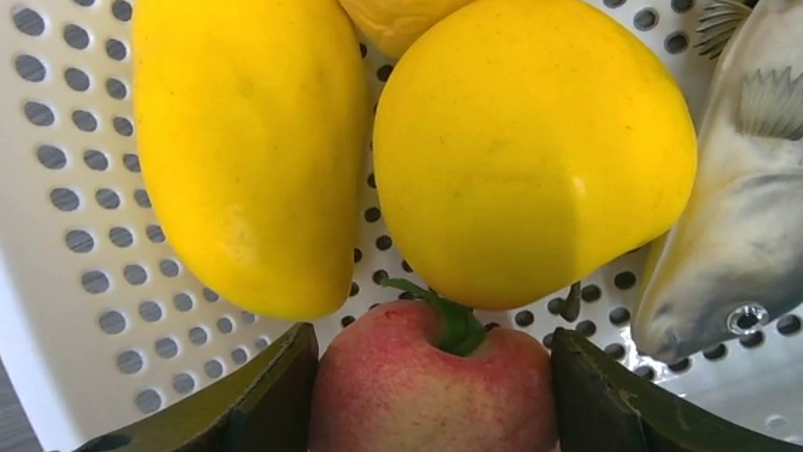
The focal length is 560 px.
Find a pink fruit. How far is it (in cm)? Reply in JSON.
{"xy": [432, 444], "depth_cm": 11.5}
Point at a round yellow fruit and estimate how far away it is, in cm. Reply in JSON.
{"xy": [537, 136], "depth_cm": 11.4}
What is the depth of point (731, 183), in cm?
13.8
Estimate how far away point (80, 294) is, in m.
0.141
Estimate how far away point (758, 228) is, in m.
0.136
